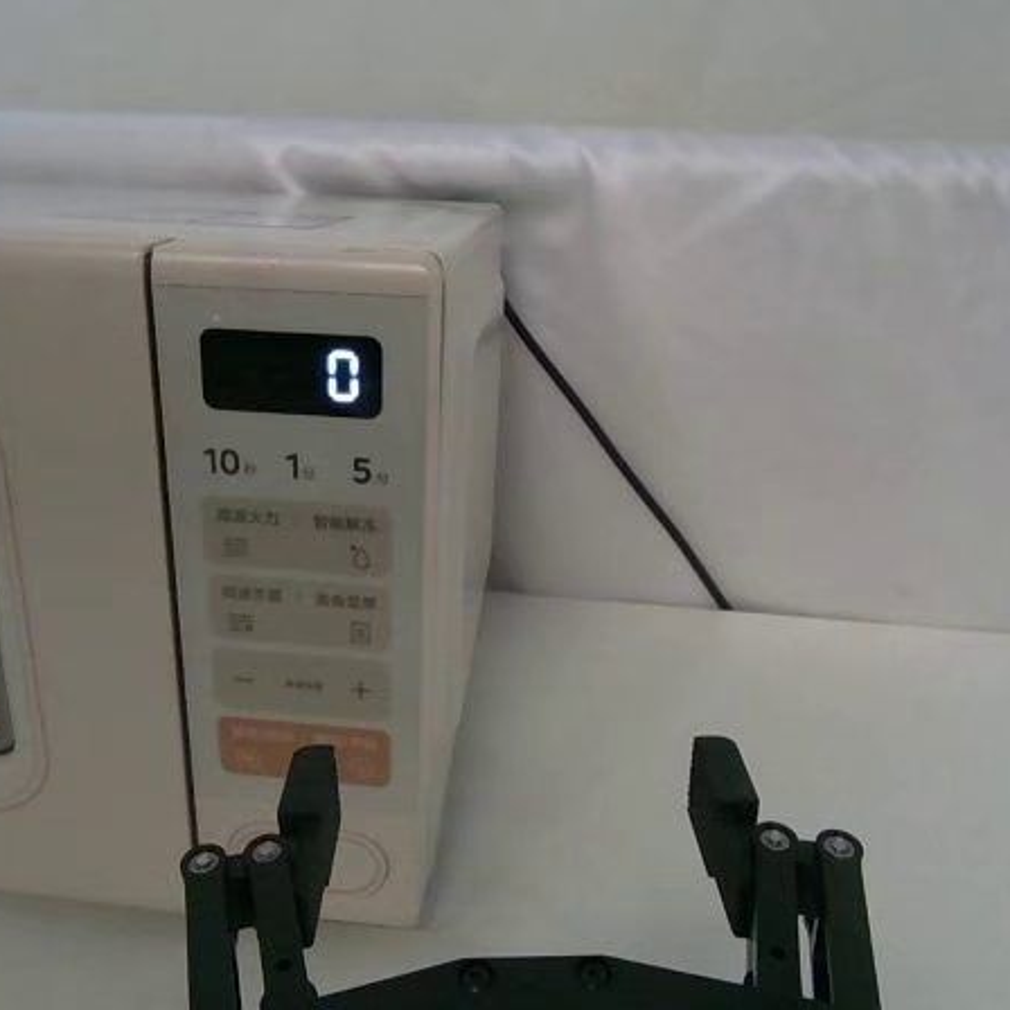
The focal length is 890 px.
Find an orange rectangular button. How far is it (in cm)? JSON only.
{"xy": [255, 749], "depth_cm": 30.5}
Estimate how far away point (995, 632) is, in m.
0.592
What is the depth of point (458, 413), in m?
0.307
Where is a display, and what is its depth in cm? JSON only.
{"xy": [255, 368], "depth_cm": 25.8}
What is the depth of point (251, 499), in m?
0.273
